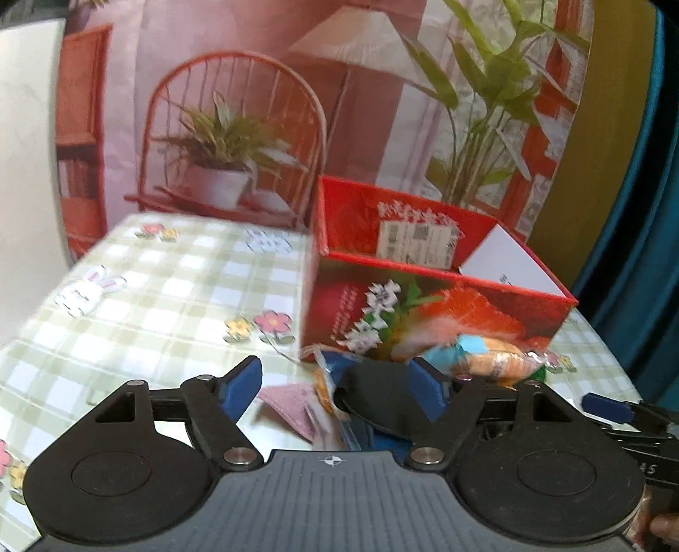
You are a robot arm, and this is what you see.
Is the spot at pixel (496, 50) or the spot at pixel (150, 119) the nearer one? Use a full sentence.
Looking at the spot at pixel (496, 50) and the spot at pixel (150, 119), the camera sits closer to the spot at pixel (496, 50).

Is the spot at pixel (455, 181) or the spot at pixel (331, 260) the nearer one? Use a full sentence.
Looking at the spot at pixel (455, 181) and the spot at pixel (331, 260), the camera sits closer to the spot at pixel (331, 260).

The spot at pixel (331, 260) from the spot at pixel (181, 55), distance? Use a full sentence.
The spot at pixel (331, 260) and the spot at pixel (181, 55) are 0.576 m apart.

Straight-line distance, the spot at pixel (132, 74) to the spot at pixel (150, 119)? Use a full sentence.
The distance of the spot at pixel (132, 74) from the spot at pixel (150, 119) is about 0.126 m.

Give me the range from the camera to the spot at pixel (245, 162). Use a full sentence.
The spot at pixel (245, 162) lies at roughly 0.595 m from the camera.

